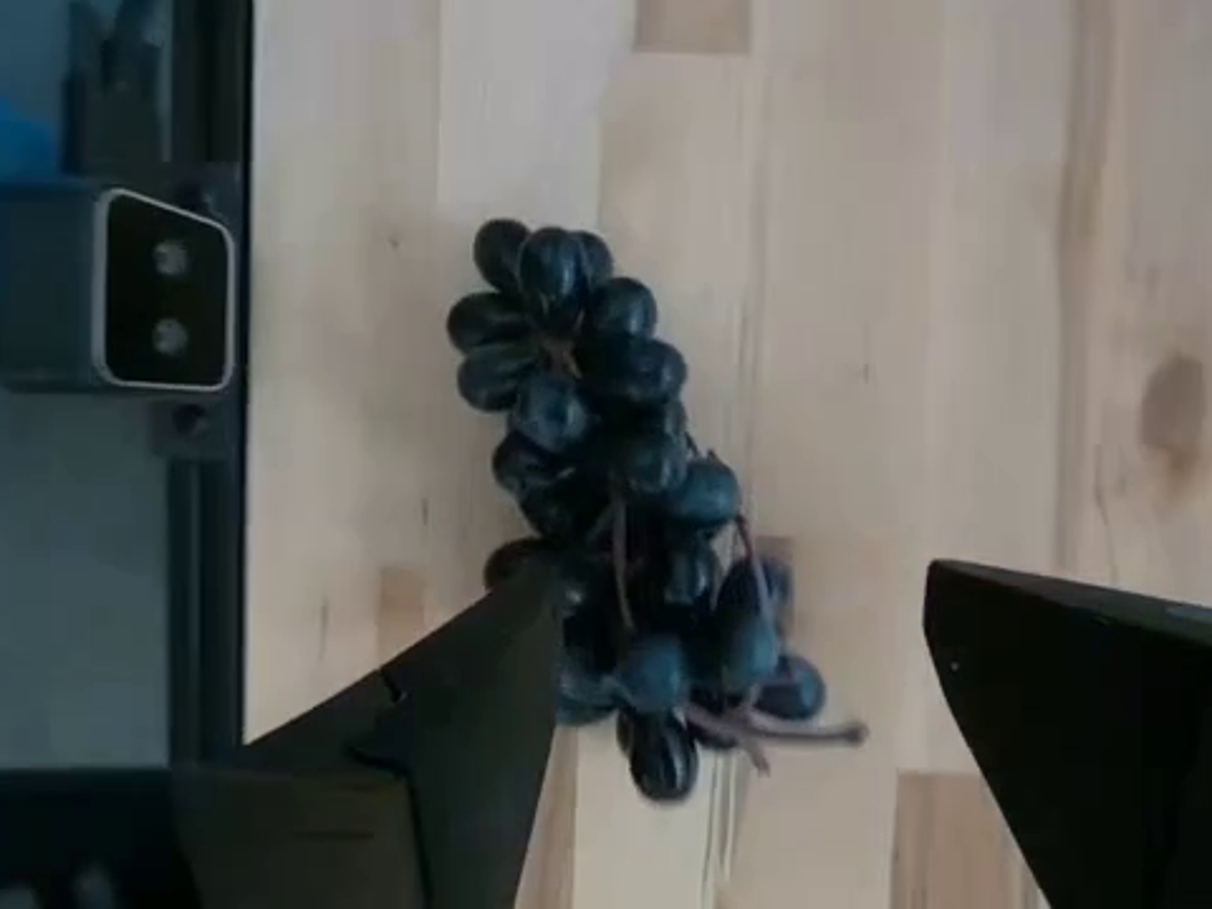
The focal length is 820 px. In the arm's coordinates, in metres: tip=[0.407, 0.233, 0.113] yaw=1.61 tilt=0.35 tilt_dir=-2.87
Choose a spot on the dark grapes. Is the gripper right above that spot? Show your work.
Dark grapes: pixel (614, 602)
Going straight down, the gripper lands at: (746, 522)
Offset right in the image ≈ -0.030 m
Offset up in the image ≈ -0.016 m
Image right, in the arm's axes = (cos(yaw), sin(yaw)) = (cos(1.61), sin(1.61)) = (-0.039, 0.999)
Image up, in the arm's axes = (-sin(yaw), cos(yaw)) = (-0.999, -0.039)
Move = offset right × image right + offset up × image up = -0.030 × (-0.039, 0.999) + (-0.016) × (-0.999, -0.039) = (0.017, -0.029) m
Goal = tip + move = (0.407, 0.233) + (0.017, -0.029) = (0.424, 0.204) m
Length of the move = √(0.017² + (-0.029)²) = 0.034 m
Lined up (within 0.02 m)? 0.034 ≥ 0.02, so no
